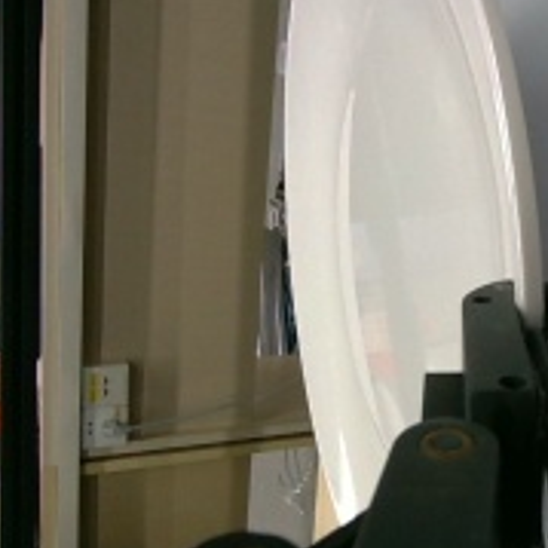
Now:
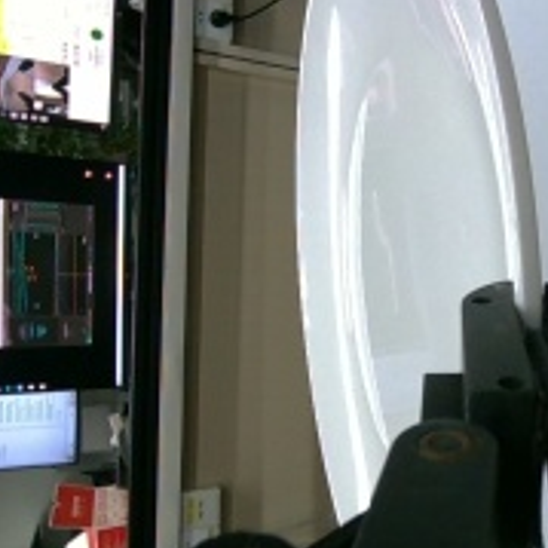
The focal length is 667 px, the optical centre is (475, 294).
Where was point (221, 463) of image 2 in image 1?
[131, 337]
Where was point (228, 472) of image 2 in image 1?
[138, 347]
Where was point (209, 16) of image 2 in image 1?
out of view
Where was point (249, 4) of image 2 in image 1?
out of view
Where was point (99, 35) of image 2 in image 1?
out of view
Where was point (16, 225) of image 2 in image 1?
out of view
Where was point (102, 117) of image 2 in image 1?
out of view
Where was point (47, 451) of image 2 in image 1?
out of view
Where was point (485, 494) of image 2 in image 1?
on the gripper
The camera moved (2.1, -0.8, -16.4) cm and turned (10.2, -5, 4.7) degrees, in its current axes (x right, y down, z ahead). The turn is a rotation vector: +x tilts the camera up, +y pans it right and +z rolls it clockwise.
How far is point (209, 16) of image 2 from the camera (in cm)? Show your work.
Match in image 1: out of view, so can't triangulate
Depth ~ 144.6 cm
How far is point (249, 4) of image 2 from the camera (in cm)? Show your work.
Match in image 1: out of view, so can't triangulate
Depth ~ 148.6 cm
